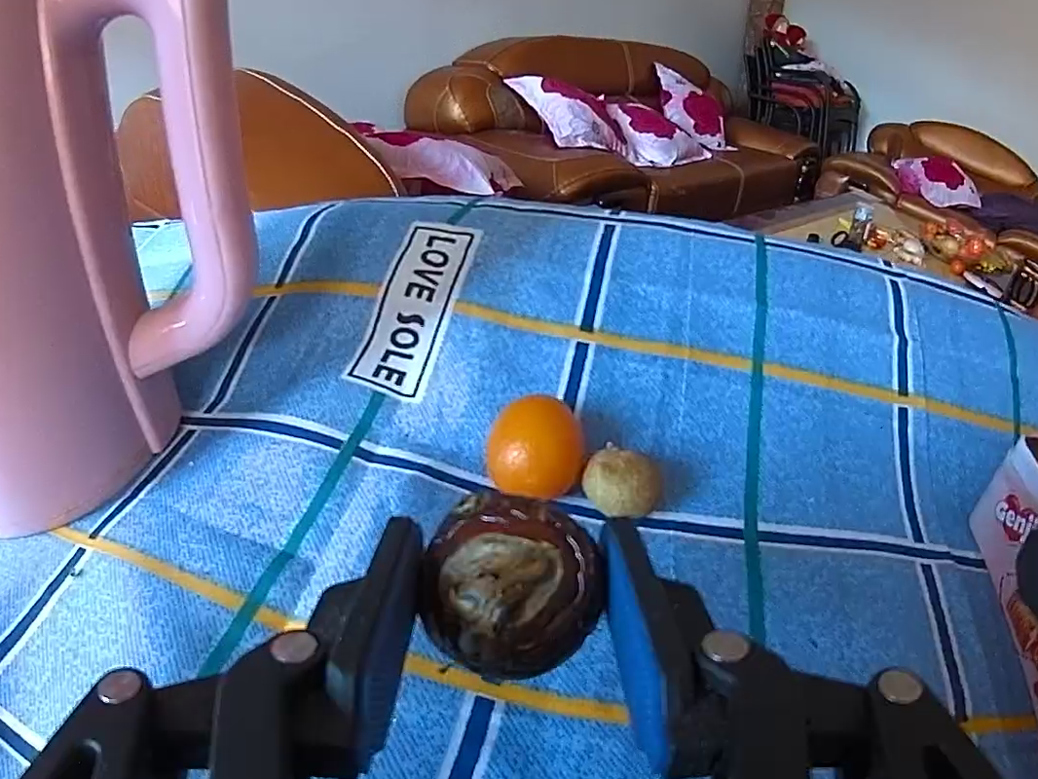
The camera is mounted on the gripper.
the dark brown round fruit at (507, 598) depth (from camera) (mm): 101
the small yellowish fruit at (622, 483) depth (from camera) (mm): 206
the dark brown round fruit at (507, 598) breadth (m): 0.04
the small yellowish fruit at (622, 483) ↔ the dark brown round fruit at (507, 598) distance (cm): 11
